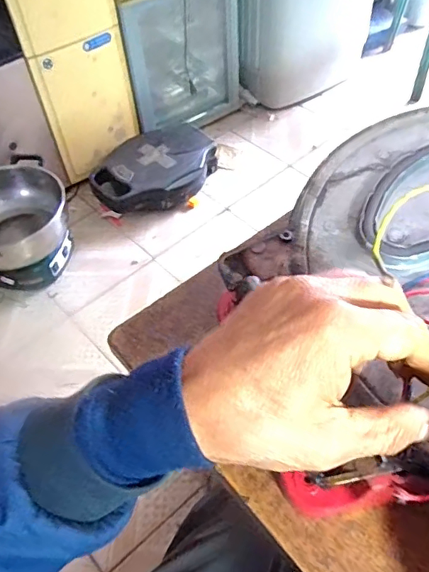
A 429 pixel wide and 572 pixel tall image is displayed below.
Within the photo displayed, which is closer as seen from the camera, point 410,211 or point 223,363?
point 223,363

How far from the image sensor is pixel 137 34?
5.223 ft

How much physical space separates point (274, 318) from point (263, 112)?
190.2 centimetres

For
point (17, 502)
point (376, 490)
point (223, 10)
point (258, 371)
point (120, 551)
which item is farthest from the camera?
point (223, 10)

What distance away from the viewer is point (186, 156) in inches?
65.29

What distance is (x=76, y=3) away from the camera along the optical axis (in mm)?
1400

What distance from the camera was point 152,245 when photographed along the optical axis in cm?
156.1

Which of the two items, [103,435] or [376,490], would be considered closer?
[103,435]

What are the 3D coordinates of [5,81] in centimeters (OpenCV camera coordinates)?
(-56.7, -55.1, 141.5)

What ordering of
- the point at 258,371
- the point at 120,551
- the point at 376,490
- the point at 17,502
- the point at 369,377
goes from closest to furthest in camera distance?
the point at 258,371
the point at 17,502
the point at 369,377
the point at 376,490
the point at 120,551

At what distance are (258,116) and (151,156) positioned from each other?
0.547 m

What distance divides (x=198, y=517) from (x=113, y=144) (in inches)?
55.20

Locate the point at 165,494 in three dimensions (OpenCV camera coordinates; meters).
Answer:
(-0.109, 0.467, 1.117)

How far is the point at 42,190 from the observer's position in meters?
1.478

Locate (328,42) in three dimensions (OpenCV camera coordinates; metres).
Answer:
(0.426, -0.902, 1.921)

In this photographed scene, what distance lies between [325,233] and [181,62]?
1643 millimetres

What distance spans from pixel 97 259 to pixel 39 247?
0.199 metres

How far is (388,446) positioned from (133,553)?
100.3cm

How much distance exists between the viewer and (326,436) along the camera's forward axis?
22.2cm

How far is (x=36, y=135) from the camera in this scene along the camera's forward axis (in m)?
1.566

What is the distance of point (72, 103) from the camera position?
1.586m

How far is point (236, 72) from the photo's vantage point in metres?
1.873

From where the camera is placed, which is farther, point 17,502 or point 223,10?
point 223,10
